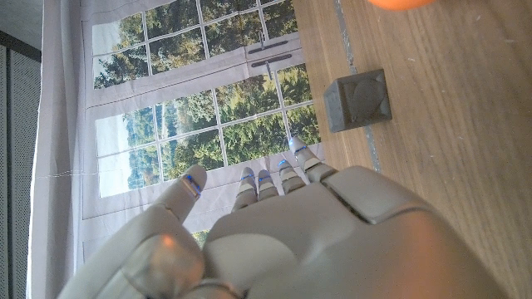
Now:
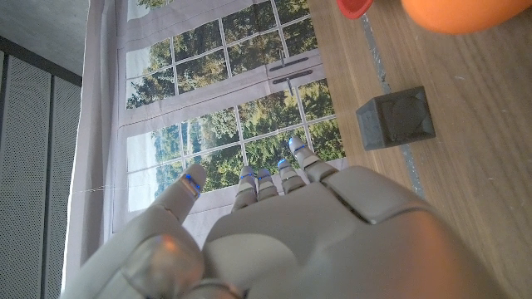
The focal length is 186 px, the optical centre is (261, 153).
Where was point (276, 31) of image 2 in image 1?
[256, 12]
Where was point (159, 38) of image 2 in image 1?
[129, 12]
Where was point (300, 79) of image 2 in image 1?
[279, 63]
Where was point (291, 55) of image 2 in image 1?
[271, 37]
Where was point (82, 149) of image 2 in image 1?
[44, 132]
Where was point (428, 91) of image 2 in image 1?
[387, 74]
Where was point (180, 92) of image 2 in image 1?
[154, 72]
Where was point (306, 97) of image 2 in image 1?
[284, 82]
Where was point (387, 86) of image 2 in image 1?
[355, 70]
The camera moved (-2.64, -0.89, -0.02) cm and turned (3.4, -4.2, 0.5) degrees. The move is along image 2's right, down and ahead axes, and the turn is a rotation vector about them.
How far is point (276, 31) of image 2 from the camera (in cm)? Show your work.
Match in image 1: (256, 12)
Lens distortion: small, but non-square pixels can throw off triangulation
Estimated depth ≈ 64.0 cm
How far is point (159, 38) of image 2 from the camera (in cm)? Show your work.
Match in image 1: (129, 12)
Lens distortion: small, but non-square pixels can throw off triangulation
Estimated depth ≈ 73.2 cm
